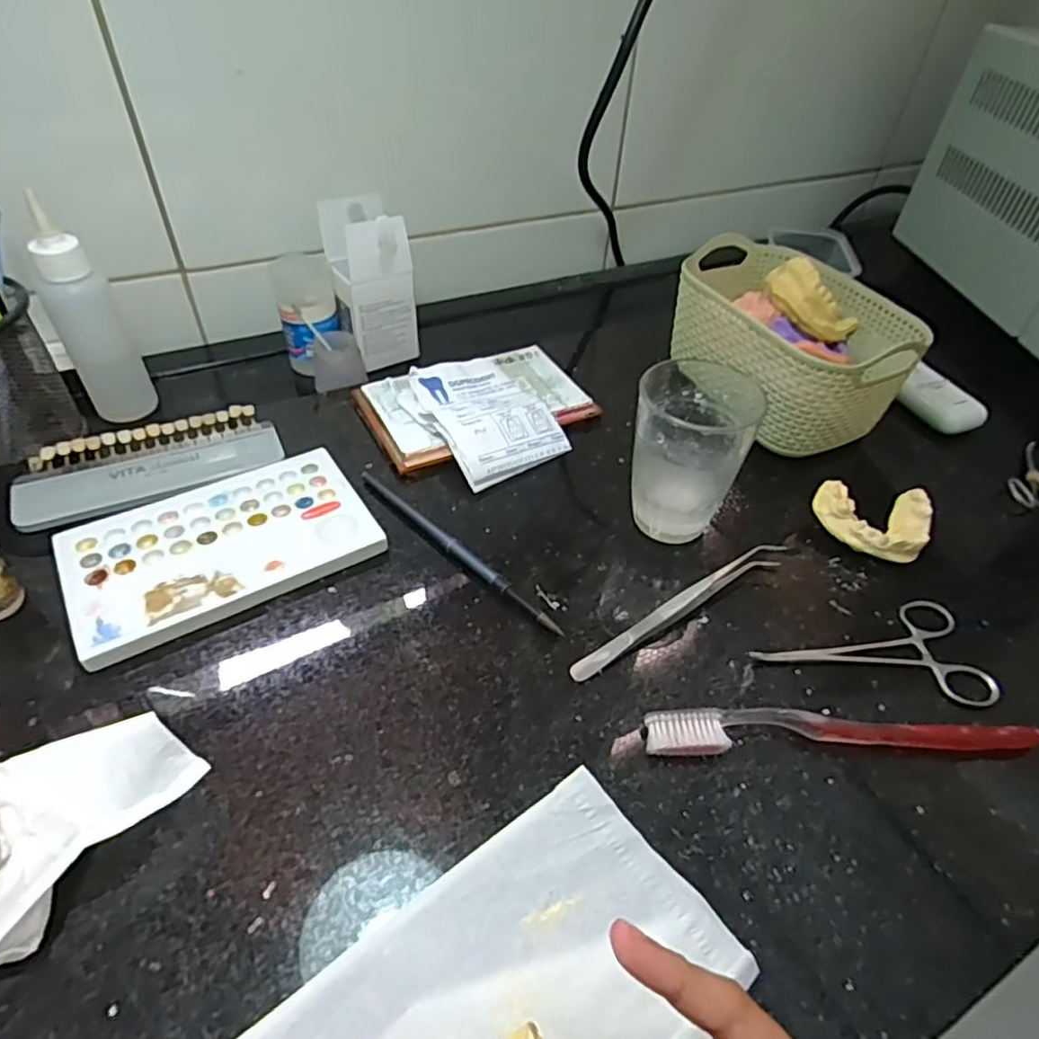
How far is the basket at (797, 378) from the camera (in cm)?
48.8
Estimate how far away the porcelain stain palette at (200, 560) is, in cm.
36.8
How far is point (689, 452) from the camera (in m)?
0.356
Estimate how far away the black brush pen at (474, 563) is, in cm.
38.1
